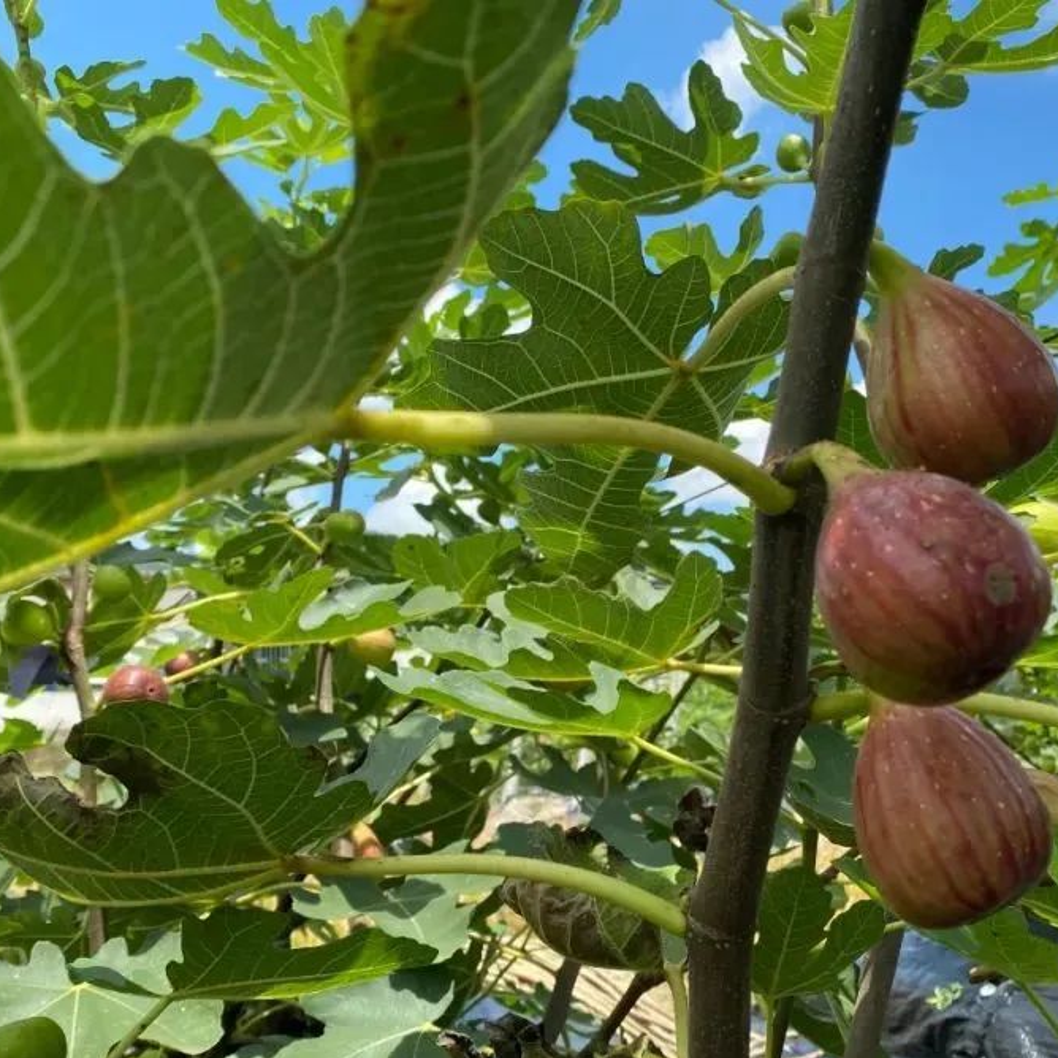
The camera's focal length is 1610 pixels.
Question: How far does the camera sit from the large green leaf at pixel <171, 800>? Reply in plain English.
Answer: The large green leaf at pixel <171, 800> has a depth from the camera of 49.4 centimeters.

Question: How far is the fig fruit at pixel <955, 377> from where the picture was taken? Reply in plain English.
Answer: The camera is separated from the fig fruit at pixel <955, 377> by 35.2 centimeters.

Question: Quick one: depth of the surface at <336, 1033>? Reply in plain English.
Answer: From where the picture was taken, the surface at <336, 1033> is about 65.4 centimeters away.

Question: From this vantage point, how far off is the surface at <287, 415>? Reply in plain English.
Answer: From the viewpoint of this photo, the surface at <287, 415> is 30.6 centimeters away.

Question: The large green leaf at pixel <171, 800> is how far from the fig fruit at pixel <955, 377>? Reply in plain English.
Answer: The real-world distance between the fig fruit at pixel <955, 377> and the large green leaf at pixel <171, 800> is approximately 27.2 centimeters.

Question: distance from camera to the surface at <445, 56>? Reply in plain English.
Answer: In camera coordinates, the surface at <445, 56> has a depth of 27.3 centimeters.

